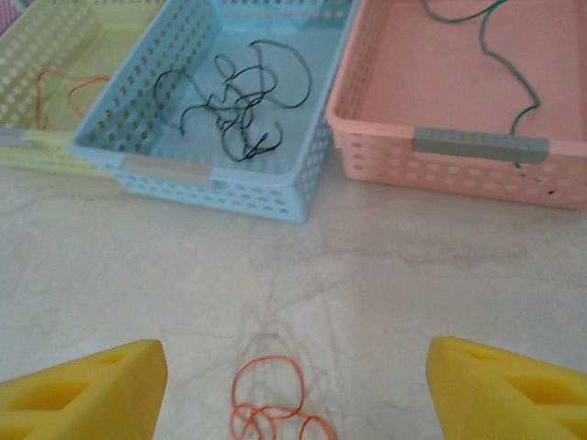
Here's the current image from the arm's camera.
How far away does the spot at pixel (44, 222) sit from the point where this was shot?
385 millimetres
Can you measure the spot at pixel (253, 354) to the spot at pixel (382, 286)?
113 millimetres
Which sits closer to the camera, the spot at pixel (175, 232) or the spot at pixel (253, 354), in this frame?
the spot at pixel (253, 354)
